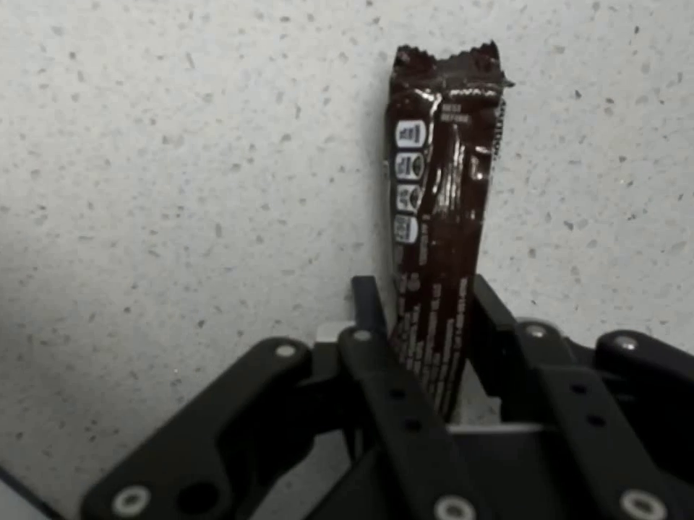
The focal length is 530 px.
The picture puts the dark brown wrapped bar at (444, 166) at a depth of 13.4 cm.
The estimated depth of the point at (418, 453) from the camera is 8.2 cm.
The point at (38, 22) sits 15.5 cm from the camera.
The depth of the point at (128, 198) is 16.8 cm.
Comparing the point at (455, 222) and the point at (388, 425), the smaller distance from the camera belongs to the point at (388, 425).
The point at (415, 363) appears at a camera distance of 15.3 cm.
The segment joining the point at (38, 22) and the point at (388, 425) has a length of 15.4 cm.
